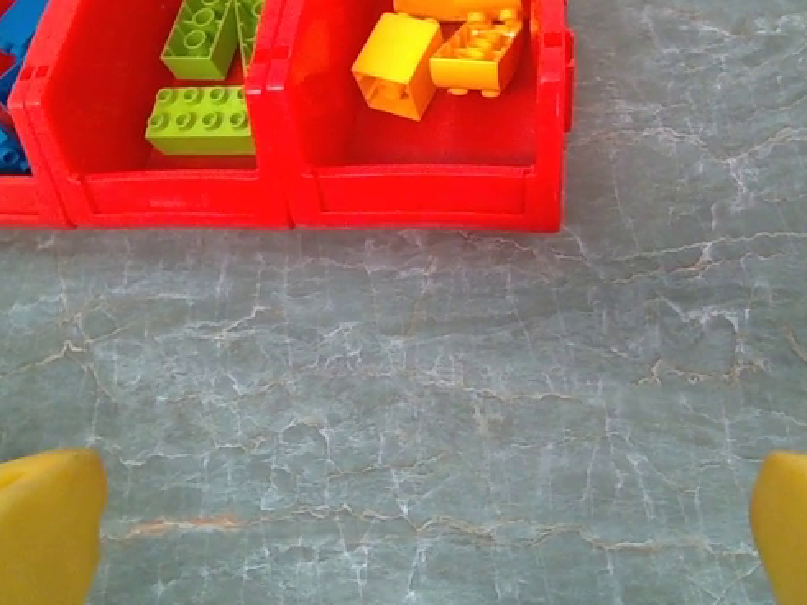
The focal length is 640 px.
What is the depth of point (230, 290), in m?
0.323
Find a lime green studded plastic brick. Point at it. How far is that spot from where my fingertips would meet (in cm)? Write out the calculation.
Where the fingertips would meet: pixel (431, 483), depth ≈ 9.3 cm
Lime green studded plastic brick: pixel (194, 122), depth ≈ 34.0 cm
Ahead = object depth − fingertip depth = 34.0 − 9.3 = 24.7 cm
Right of the fingertips ≈ -12.5 cm
Down from the fingertips ≈ -9.8 cm
Straight-line distance = √(ahead² + right² + down²) = √(24.7² + (-12.5)² + (-9.8)²) = 29.4 cm
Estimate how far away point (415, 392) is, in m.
0.283
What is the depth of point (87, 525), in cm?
8.9
